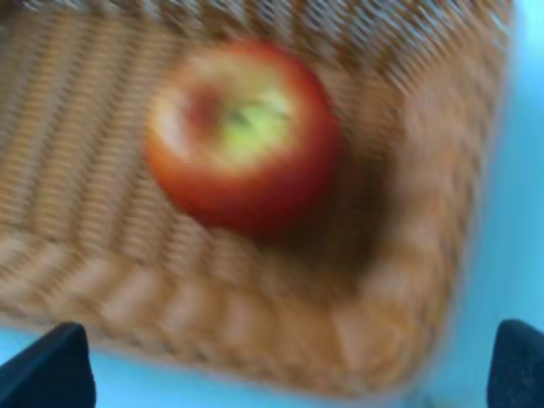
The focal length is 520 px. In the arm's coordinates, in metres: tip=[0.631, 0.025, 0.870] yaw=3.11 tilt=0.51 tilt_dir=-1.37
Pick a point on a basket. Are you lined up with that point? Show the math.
Basket: at (333, 308)
Where the gripper would land: (304, 293)
Gap right in the image: about 0.014 m
Gap up in the image: about -0.007 m
Image right, in the arm's axes = (cos(yaw), sin(yaw)) = (cos(3.11), sin(3.11)) = (-1.000, 0.032)
Image up, in the arm's axes = (-sin(yaw), cos(yaw)) = (-0.032, -1.000)
Move = gap right * image right + gap up * image up = 0.014 * (-1.000, 0.032) + (-0.007) * (-0.032, -1.000) = (-0.014, 0.007) m
Goal = tip + move = (0.631, 0.025) + (-0.014, 0.007) = (0.617, 0.032) m
Length of the move = sqrt((-0.014)^2 + 0.007^2) = 0.016 m
Lined up (within 0.02 m)? 0.016 < 0.02, so yes
